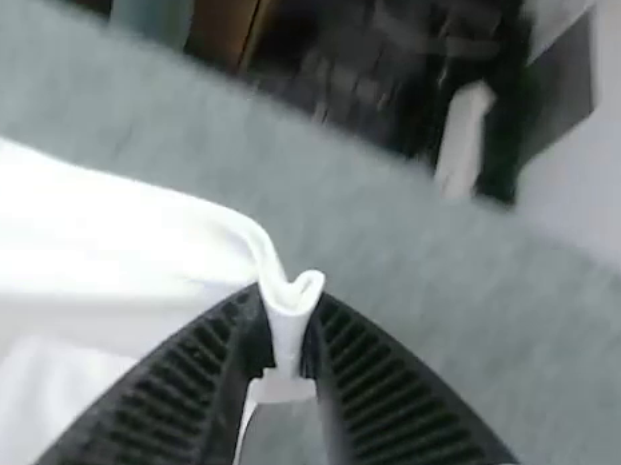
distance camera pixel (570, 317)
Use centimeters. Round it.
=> 38
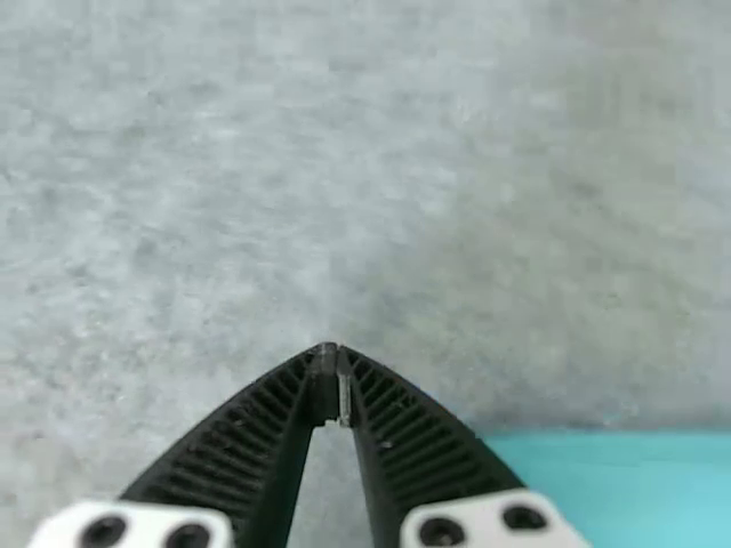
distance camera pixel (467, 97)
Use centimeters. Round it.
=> 14
